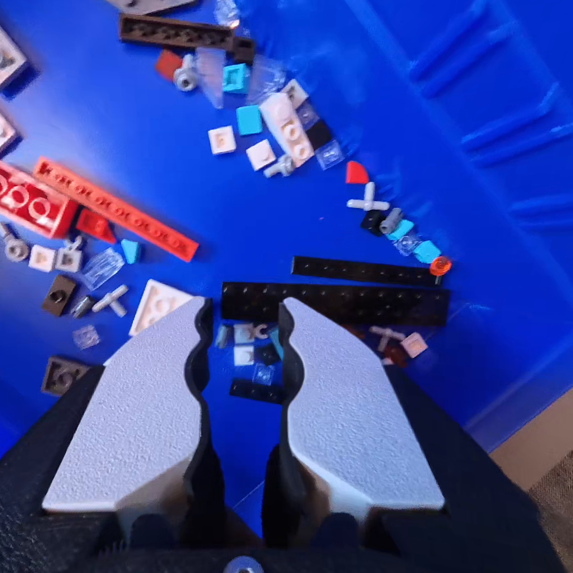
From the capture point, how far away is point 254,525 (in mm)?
150

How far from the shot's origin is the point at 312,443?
0.232ft

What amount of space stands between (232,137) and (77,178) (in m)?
0.060

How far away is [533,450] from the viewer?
0.184 m

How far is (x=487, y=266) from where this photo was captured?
141 millimetres

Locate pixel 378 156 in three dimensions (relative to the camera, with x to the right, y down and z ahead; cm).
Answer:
(3.1, -4.5, 14.1)

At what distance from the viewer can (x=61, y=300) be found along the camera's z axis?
135 millimetres

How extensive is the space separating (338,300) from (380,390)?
0.070m

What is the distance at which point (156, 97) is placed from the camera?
0.141 m

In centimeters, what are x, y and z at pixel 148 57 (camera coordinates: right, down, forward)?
(-5.2, -8.3, 14.0)

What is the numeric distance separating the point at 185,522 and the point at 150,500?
105 millimetres

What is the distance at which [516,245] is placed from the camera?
0.123 m

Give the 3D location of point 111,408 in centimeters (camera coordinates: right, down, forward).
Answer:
(-3.9, 2.7, 7.5)

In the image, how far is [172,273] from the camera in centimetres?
14.7

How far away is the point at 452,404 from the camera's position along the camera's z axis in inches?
5.16

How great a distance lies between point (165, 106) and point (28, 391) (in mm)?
128
